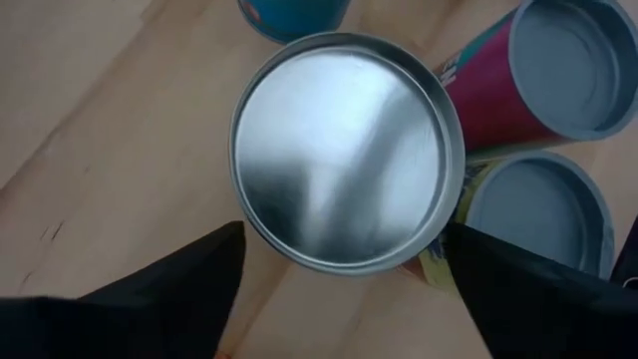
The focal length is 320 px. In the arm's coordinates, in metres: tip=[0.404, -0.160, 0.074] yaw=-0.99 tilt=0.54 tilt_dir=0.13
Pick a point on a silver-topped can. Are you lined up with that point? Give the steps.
Silver-topped can: pixel (348, 165)
Spot straight below the gripper: (351, 238)
Offset right in the picture ~ -0.002 m
Offset up in the picture ~ 0.024 m
Picture right, in the arm's axes = (cos(yaw), sin(yaw)) = (cos(-0.99), sin(-0.99)) = (0.549, -0.836)
Picture up, in the arm's axes = (-sin(yaw), cos(yaw)) = (0.836, 0.549)
Move = offset right * picture right + offset up * picture up = -0.002 * (0.549, -0.836) + 0.024 * (0.836, 0.549) = (0.019, 0.015) m
New position = tip + move = (0.404, -0.160) + (0.019, 0.015) = (0.423, -0.145) m
Distance to move = sqrt(0.019**2 + 0.015**2) = 0.024 m
Lined up (within 0.02 m)? 0.024 >= 0.02, so no
